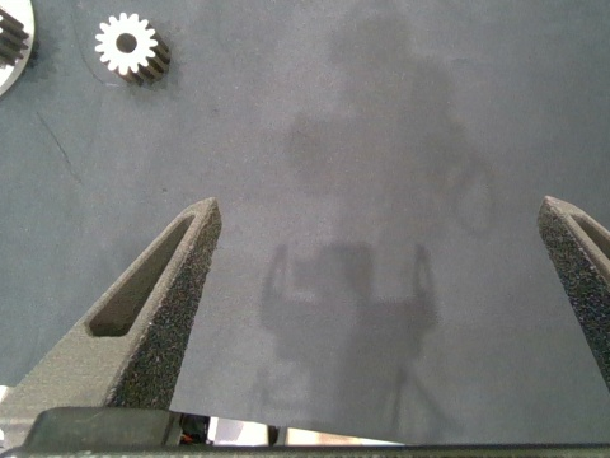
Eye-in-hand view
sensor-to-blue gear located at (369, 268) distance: Not in view.
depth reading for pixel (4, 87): 32.2 cm.
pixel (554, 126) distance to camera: 30.4 cm.
